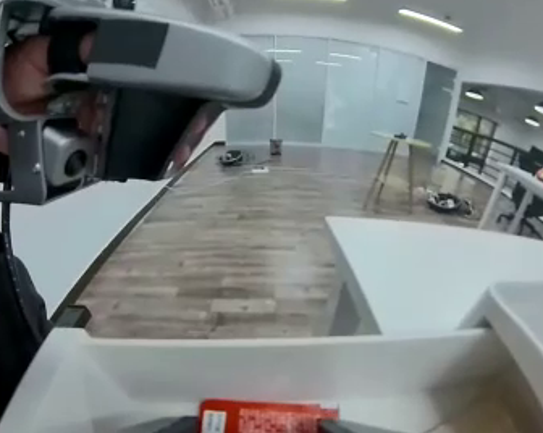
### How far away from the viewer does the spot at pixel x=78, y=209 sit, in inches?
56.9

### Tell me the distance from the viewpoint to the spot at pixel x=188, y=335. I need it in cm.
101.3

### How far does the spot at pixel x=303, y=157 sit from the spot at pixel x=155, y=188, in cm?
262.4

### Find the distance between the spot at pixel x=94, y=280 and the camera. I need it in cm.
139.4

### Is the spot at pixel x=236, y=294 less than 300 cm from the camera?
yes

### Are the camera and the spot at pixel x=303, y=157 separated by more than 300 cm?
yes

